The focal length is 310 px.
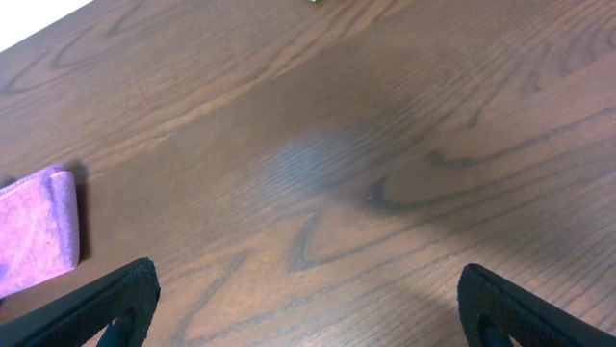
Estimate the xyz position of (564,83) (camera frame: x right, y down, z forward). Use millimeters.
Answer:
(259, -88, 308)

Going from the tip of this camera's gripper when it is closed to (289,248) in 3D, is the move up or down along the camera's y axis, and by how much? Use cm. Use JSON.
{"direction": "down", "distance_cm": 4.0}

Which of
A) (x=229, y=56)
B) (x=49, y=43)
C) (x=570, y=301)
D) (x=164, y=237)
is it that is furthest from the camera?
(x=49, y=43)

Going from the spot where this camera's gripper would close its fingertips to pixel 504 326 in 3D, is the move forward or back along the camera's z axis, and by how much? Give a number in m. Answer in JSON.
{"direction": "back", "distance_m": 0.020}

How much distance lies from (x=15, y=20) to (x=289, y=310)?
0.660m

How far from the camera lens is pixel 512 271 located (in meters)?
0.260

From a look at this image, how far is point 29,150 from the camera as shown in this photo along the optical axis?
43.5 cm

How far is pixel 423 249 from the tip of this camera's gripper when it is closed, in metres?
0.218

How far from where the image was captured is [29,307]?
1.135 feet

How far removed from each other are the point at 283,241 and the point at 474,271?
0.781 feet

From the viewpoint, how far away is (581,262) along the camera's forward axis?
0.252 meters

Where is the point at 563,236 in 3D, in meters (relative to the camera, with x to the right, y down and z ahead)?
(0.218, 0.054, 0.261)

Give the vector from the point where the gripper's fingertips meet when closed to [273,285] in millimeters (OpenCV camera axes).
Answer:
(-30, 74, 204)

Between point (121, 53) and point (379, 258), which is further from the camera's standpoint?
point (121, 53)

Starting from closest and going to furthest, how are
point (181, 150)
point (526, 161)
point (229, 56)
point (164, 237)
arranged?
point (526, 161)
point (164, 237)
point (181, 150)
point (229, 56)

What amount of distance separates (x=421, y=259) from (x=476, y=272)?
207 millimetres

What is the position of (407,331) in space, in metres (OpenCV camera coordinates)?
(0.086, 0.134, 0.261)

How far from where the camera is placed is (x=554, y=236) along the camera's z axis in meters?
0.262

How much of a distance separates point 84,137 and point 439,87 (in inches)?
17.97

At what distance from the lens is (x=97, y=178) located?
391mm

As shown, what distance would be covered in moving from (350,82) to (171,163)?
23.3cm

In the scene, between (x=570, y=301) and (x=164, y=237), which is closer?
(x=570, y=301)

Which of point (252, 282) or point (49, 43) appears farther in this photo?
point (49, 43)

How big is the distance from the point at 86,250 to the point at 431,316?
37.3 cm

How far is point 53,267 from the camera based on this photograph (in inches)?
13.31

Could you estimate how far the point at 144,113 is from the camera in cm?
41.3

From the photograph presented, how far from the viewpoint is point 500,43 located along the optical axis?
339 mm
